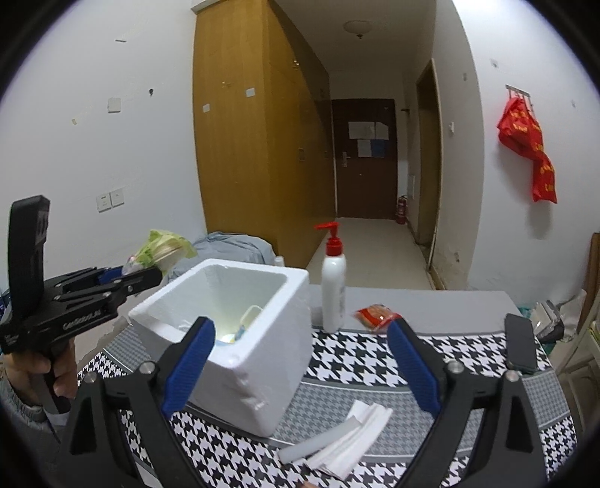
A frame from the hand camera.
[INFO] the spot at (258, 197) z-depth: 1.46 metres
[INFO] the wooden wardrobe seen at (255, 150) z-depth: 1.33 metres
[INFO] the dark door seen at (366, 158) z-depth: 3.40 metres
[INFO] the houndstooth cloth seen at (356, 353) z-depth: 0.36 metres
